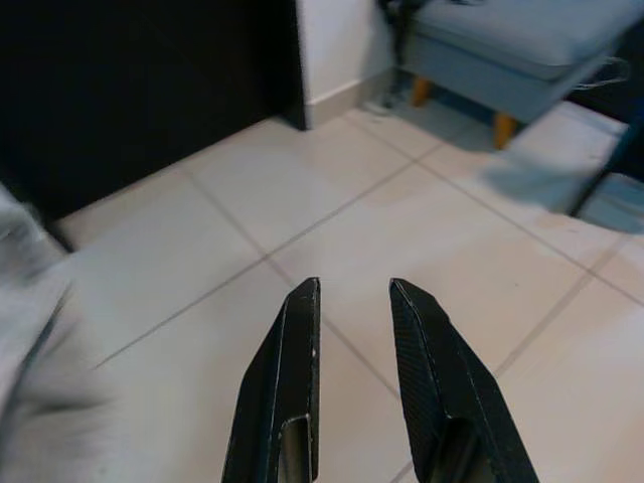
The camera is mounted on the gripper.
- lens-to-spot at pixel 603,239 distance (metres): 0.988
- the spot at pixel 521,234 depth value (metres): 1.005
- sensor-to-spot at pixel 559,70 distance (metres): 0.910
- the spot at pixel 481,206 camera range (metres): 1.068
- camera depth of the spot at pixel 530,62 (metres): 0.929
